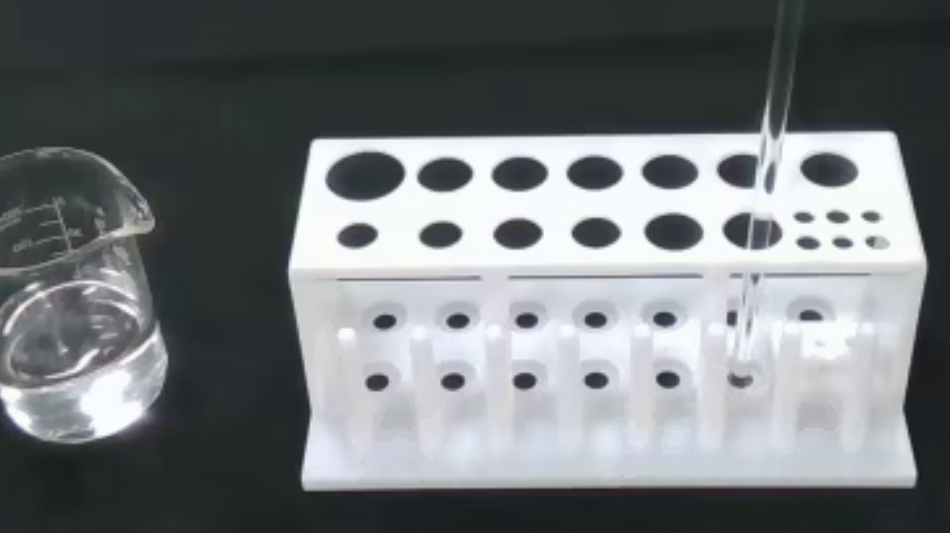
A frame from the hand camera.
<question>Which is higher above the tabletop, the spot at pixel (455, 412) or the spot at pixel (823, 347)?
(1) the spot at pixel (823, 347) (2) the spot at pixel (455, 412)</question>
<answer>1</answer>
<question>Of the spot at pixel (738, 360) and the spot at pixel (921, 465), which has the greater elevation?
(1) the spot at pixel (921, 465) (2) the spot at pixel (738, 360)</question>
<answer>2</answer>
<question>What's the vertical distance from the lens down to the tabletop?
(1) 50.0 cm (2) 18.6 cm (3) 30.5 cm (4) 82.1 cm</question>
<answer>1</answer>
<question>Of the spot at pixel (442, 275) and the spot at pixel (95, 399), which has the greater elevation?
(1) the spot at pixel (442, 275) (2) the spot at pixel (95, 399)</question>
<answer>1</answer>
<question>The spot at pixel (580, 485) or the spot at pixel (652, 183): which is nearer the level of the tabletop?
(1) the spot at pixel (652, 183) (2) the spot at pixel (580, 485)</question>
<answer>2</answer>
